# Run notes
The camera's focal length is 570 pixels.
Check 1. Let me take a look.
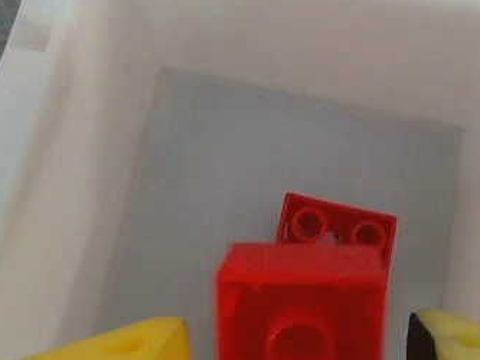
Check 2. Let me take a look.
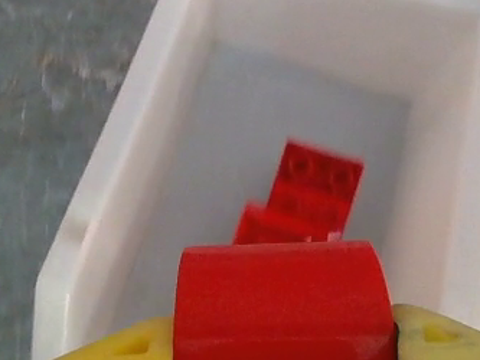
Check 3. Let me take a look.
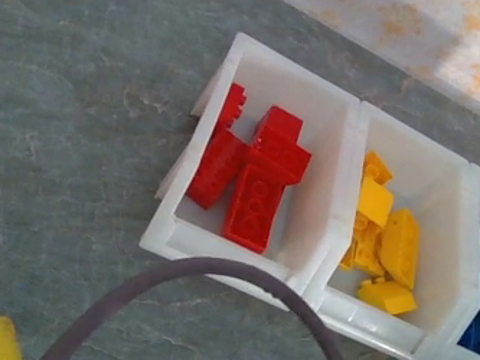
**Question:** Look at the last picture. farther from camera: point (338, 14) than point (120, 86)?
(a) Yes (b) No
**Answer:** (a)

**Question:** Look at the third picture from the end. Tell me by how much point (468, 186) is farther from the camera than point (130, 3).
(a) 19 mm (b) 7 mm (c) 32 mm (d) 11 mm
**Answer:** (c)

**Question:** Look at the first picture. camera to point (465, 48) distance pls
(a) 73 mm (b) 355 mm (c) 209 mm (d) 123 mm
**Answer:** (d)

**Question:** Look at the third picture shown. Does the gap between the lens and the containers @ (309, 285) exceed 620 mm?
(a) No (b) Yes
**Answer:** (a)

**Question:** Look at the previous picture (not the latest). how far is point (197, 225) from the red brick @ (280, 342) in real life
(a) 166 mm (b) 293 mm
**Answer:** (a)

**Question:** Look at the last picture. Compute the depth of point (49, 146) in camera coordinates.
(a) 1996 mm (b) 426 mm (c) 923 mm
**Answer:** (b)

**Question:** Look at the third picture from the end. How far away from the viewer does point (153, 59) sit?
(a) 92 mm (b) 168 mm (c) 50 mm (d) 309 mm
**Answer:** (b)

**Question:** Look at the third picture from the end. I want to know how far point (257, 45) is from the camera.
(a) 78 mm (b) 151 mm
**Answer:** (b)

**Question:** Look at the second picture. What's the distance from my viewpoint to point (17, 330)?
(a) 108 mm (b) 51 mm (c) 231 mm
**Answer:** (c)

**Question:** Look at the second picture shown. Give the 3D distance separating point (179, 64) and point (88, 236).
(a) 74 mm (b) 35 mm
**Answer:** (a)

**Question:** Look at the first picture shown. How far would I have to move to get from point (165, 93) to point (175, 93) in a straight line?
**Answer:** 3 mm

